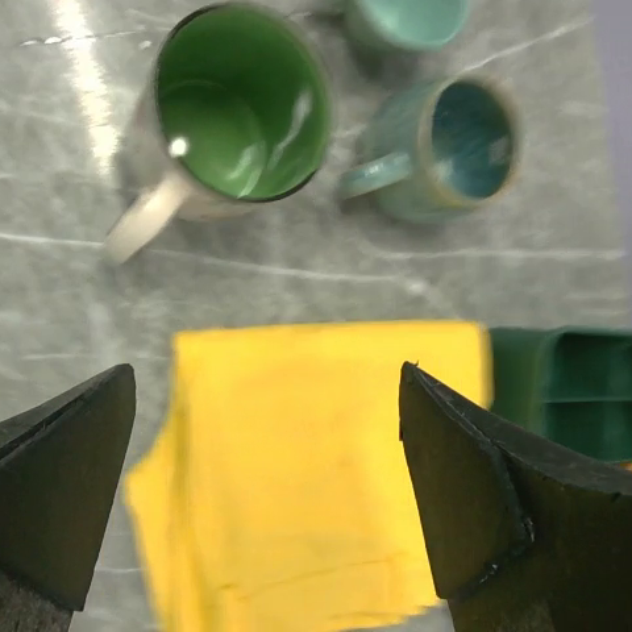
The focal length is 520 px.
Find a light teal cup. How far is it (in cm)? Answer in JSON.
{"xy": [379, 25], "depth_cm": 34.9}
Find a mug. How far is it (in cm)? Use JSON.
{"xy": [233, 112], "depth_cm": 36.4}
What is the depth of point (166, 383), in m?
0.37
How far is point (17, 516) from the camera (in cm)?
8.4
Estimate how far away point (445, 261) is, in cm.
46.2
